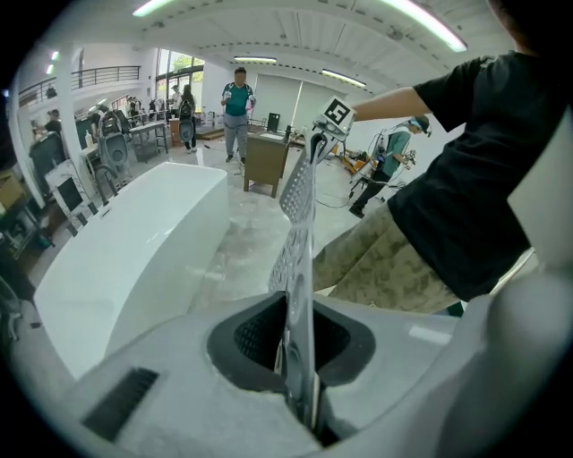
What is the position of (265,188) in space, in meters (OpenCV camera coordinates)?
(-0.370, -0.601, 2.047)

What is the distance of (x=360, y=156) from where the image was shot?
366.4cm

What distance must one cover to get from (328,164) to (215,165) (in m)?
3.267

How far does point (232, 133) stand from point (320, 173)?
2.110 m

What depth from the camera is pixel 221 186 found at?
3.133 ft

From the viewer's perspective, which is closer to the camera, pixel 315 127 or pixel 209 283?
pixel 315 127

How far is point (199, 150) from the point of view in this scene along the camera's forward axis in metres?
2.831

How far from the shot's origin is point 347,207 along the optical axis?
219.8 cm

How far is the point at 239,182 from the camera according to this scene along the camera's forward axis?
202.3 centimetres

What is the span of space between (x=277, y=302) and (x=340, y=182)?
3.393 m

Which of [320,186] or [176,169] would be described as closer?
[176,169]

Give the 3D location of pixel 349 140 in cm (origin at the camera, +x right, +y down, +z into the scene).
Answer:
(224.3, -319.9, 429.2)

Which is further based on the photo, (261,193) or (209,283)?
(261,193)

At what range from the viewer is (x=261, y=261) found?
1.155m

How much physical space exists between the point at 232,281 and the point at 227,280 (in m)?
0.036

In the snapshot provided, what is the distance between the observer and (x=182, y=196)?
102.8 cm

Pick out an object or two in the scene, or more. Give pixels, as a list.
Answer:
- mat (300, 224)

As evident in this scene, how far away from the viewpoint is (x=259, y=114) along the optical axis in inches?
172.49
